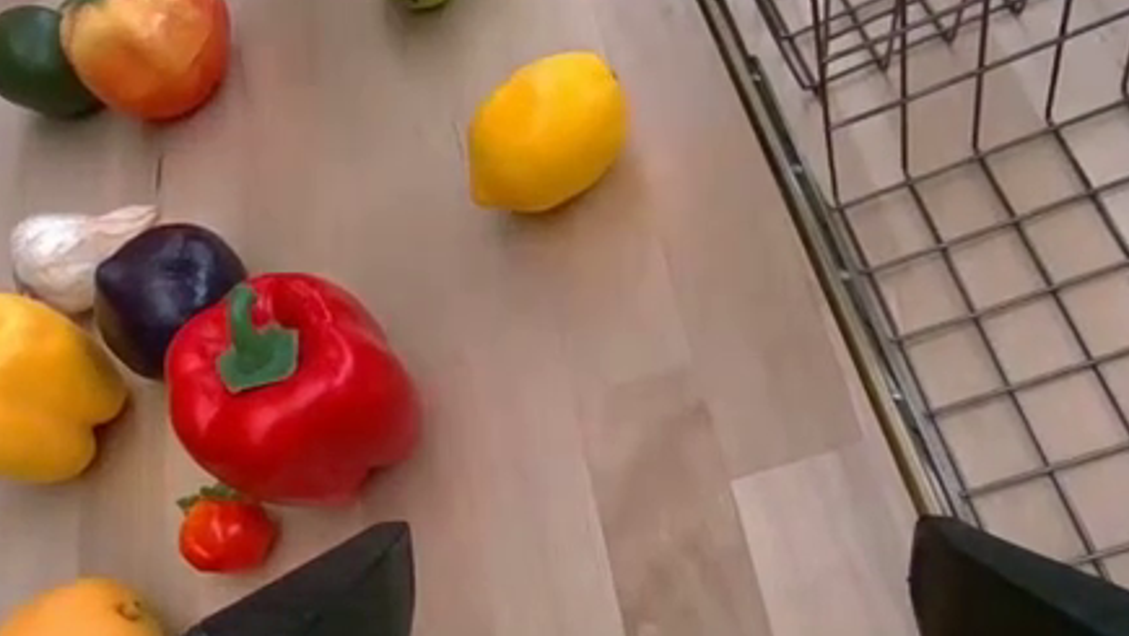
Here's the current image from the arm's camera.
If the orange seen at (81, 632) were slid straight toward the red pepper seen at (294, 398), would it move right or left across the image?

right

Moving sideways at a steady speed, the orange seen at (81, 632) would exit the picture quickest by heading which way, right or left?

left

If a tool must reach the lemon seen at (548, 128) from the side not facing the red tomato seen at (229, 530), is that left or right, from the camera's view?

right

To crop this photo so the red tomato seen at (229, 530) is cut out but the lemon seen at (548, 128) stays in, which side should be trimmed: left or right?

left

